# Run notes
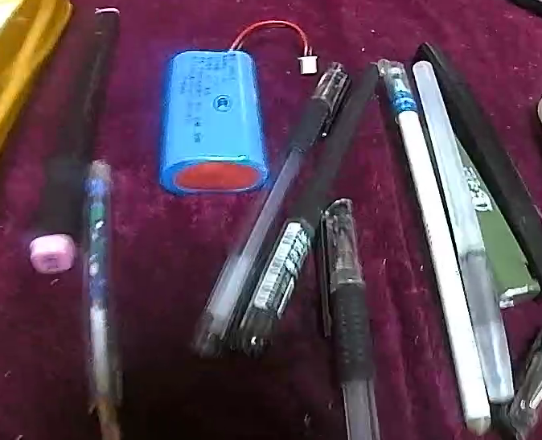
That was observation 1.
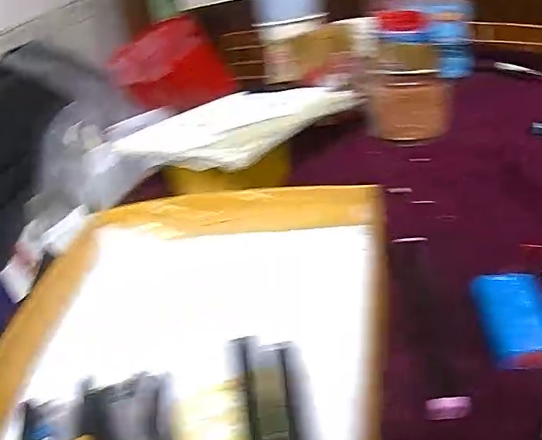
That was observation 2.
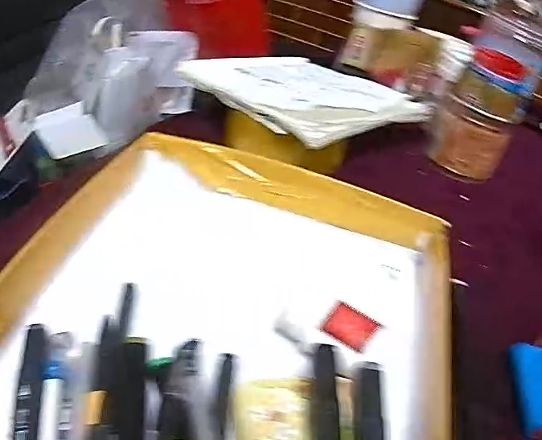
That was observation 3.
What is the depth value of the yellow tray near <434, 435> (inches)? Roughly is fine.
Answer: 8 inches.
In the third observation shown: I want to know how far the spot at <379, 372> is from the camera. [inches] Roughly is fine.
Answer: 9 inches.
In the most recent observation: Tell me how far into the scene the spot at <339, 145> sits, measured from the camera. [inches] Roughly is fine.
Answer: 17 inches.
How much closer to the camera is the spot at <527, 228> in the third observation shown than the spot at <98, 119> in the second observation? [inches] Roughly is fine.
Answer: 32 inches.
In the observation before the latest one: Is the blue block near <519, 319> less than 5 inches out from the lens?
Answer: No.
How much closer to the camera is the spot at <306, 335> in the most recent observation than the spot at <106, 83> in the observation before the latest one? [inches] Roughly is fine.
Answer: 39 inches.
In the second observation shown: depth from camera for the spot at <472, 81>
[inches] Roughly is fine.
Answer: 25 inches.
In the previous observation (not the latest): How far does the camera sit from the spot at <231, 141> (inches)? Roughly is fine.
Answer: 17 inches.
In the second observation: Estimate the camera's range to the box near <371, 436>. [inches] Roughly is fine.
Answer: 9 inches.
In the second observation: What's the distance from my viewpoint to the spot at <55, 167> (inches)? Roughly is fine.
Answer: 47 inches.
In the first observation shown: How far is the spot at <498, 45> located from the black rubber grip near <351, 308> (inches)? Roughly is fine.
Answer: 9 inches.
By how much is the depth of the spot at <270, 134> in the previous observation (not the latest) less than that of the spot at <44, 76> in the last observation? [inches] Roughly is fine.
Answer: 21 inches.
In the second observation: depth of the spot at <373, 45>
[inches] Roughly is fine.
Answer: 19 inches.
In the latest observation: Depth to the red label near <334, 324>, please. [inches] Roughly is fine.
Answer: 10 inches.
